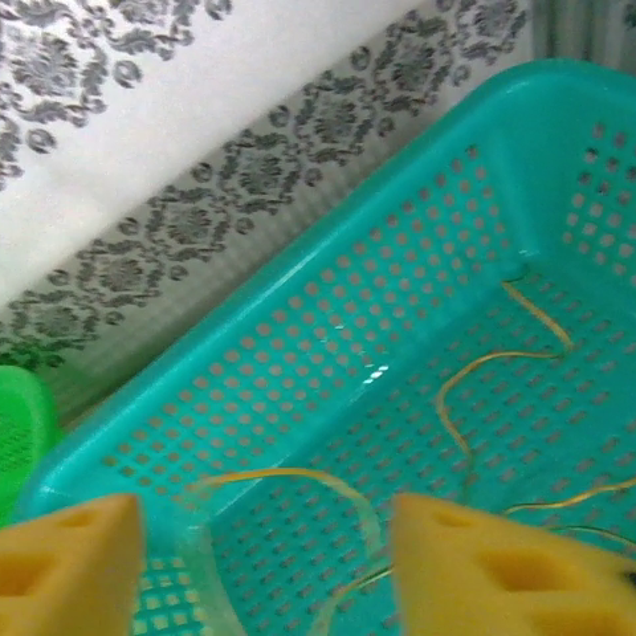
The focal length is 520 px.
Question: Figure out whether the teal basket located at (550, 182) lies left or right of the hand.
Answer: right

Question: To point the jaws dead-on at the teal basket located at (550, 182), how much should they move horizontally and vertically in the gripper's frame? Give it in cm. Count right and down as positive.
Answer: [15.2, -2.1]

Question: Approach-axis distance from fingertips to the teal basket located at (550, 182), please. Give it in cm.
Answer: 20.9

